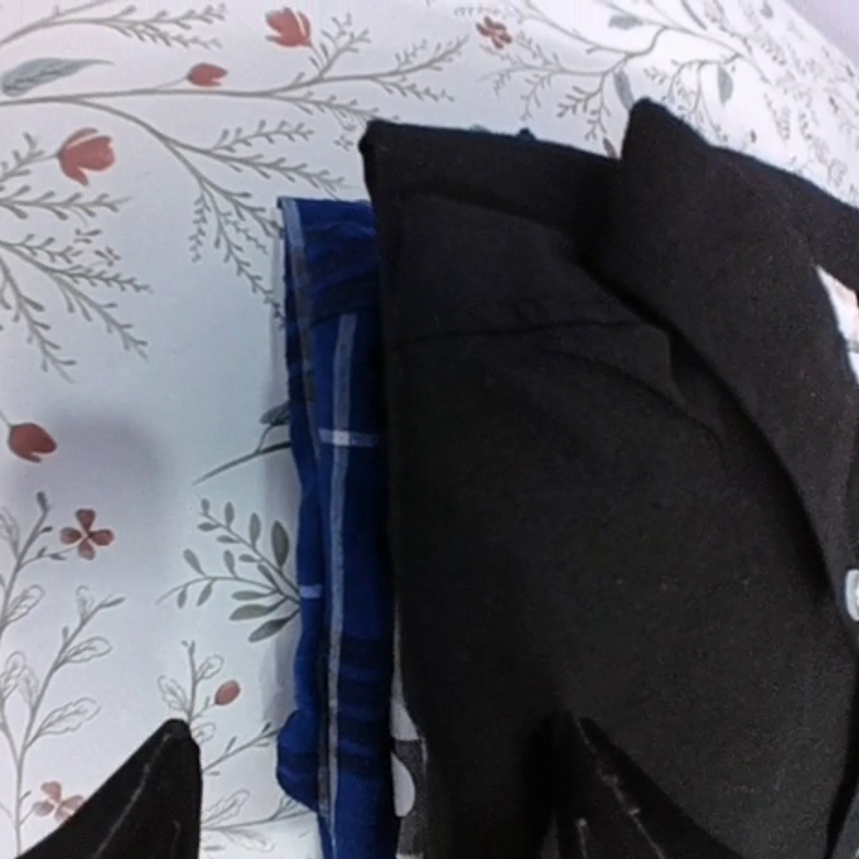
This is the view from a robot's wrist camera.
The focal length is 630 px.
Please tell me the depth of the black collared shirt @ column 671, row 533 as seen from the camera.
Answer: 9.5cm
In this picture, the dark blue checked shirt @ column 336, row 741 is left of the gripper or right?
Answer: left
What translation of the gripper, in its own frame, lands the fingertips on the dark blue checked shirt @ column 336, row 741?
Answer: 1.0cm left, 4.0cm down, 3.1cm forward
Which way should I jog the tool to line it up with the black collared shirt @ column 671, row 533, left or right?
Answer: right
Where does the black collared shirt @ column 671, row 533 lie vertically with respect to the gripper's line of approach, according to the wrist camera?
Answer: 3.1cm up
